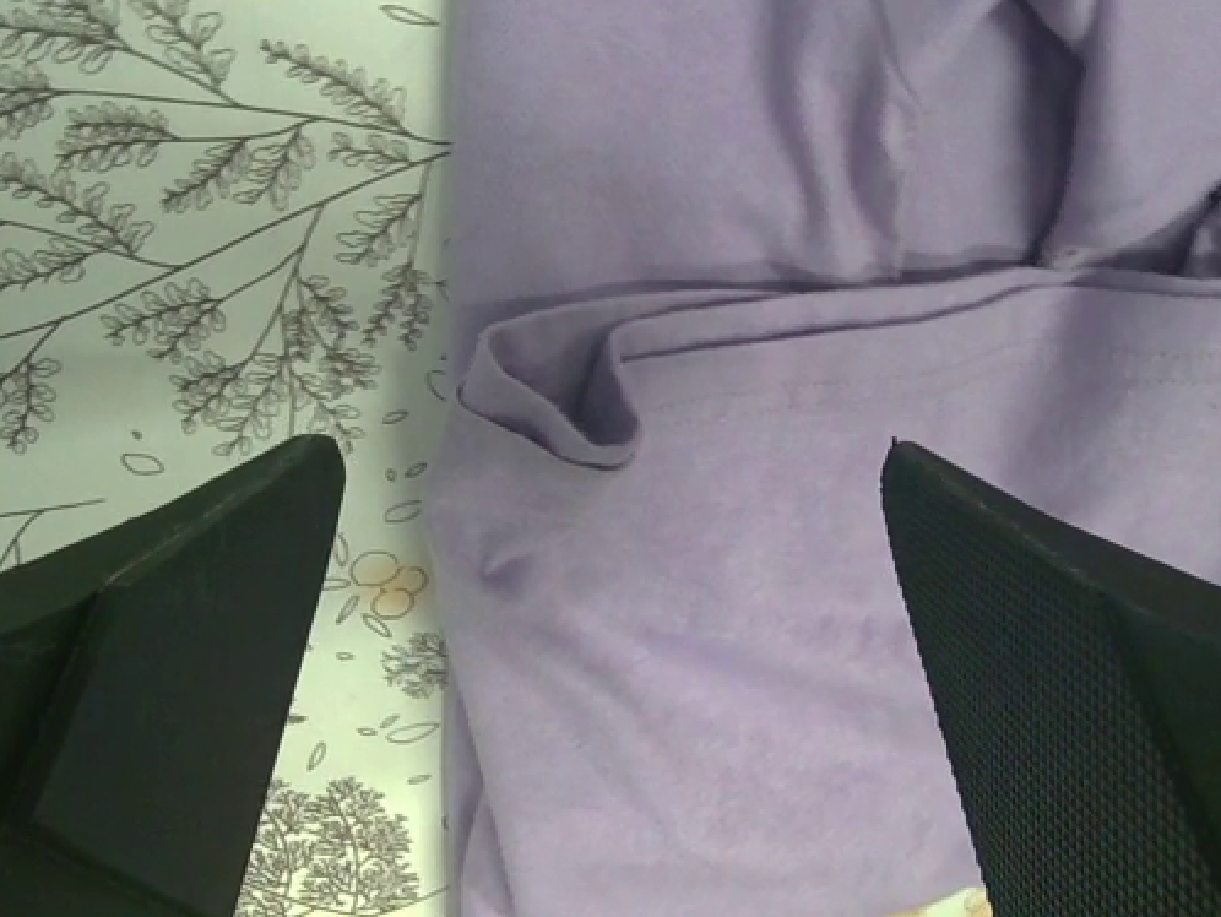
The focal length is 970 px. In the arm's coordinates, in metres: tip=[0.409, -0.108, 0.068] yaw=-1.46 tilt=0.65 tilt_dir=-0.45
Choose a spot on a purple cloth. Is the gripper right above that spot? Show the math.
Purple cloth: pixel (918, 94)
Where the gripper would land: (569, 423)
Error right in the picture ~ 0.073 m
Error up in the picture ~ 0.051 m
Picture right, in the arm's axes = (cos(yaw), sin(yaw)) = (cos(-1.46), sin(-1.46)) = (0.111, -0.994)
Picture up, in the arm's axes = (-sin(yaw), cos(yaw)) = (0.994, 0.111)
Move = error right * picture right + error up * picture up = 0.073 * (0.111, -0.994) + 0.051 * (0.994, 0.111) = (0.059, -0.067) m
Goal = tip + move = (0.409, -0.108) + (0.059, -0.067) = (0.468, -0.175) m
Length of the move = sqrt(0.059**2 + (-0.067)**2) = 0.089 m
Lined up (within 0.02 m)? 0.089 >= 0.02, so no
